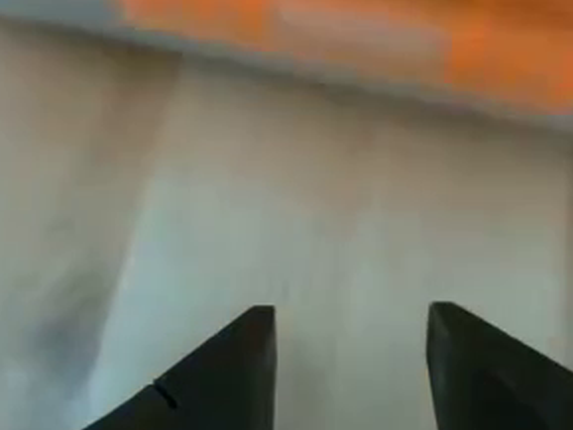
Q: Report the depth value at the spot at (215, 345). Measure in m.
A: 0.087 metres
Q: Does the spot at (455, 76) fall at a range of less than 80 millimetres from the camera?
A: Nope
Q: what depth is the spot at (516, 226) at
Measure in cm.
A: 13.2 centimetres
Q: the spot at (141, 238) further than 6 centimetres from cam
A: Yep
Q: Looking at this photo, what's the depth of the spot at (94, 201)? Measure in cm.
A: 12.9 centimetres
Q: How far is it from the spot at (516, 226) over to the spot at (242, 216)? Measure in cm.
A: 5.7 centimetres
